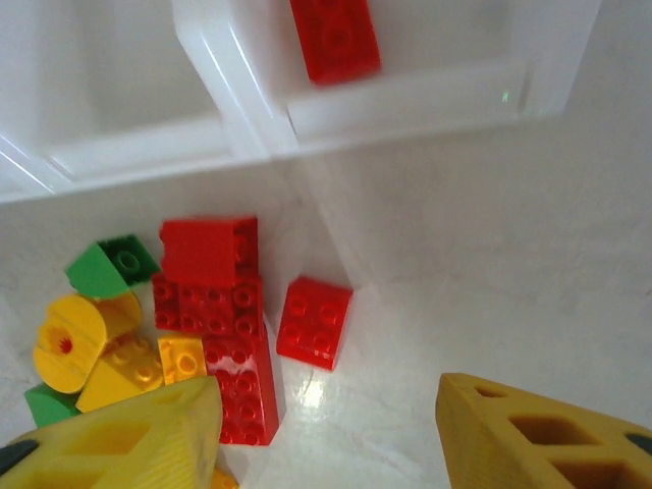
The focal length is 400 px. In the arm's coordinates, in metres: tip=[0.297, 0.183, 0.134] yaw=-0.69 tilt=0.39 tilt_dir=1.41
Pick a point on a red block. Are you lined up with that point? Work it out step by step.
Red block: at (333, 28)
Going straight down, the gripper lands at: (374, 284)
Gap right in the image ≈ -0.014 m
Gap up in the image ≈ 0.118 m
Image right, in the arm's axes = (cos(yaw), sin(yaw)) = (cos(-0.69), sin(-0.69)) = (0.771, -0.637)
Image up, in the arm's axes = (-sin(yaw), cos(yaw)) = (0.637, 0.771)
Move = gap right × image right + gap up × image up = -0.014 × (0.771, -0.637) + 0.118 × (0.637, 0.771) = (0.064, 0.100) m
Target = tip + move = (0.297, 0.183) + (0.064, 0.100) = (0.361, 0.283) m
Length of the move = √(0.064² + 0.100²) = 0.119 m
Lined up (within 0.02 m)? 0.119 ≥ 0.02, so no
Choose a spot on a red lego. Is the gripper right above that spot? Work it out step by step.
Red lego: at (209, 250)
Going straight down, the gripper lands at: (374, 284)
Gap right in the image ≈ -0.076 m
Gap up in the image ≈ 0.021 m
Image right, in the arm's axes = (cos(yaw), sin(yaw)) = (cos(-0.69), sin(-0.69)) = (0.771, -0.637)
Image up, in the arm's axes = (-sin(yaw), cos(yaw)) = (0.637, 0.771)
Move = gap right × image right + gap up × image up = -0.076 × (0.771, -0.637) + 0.021 × (0.637, 0.771) = (-0.045, 0.065) m
Target = tip + move = (0.297, 0.183) + (-0.045, 0.065) = (0.252, 0.248) m
Length of the move = √((-0.045)² + 0.065²) = 0.079 m
Lined up (within 0.02 m)? 0.079 ≥ 0.02, so no
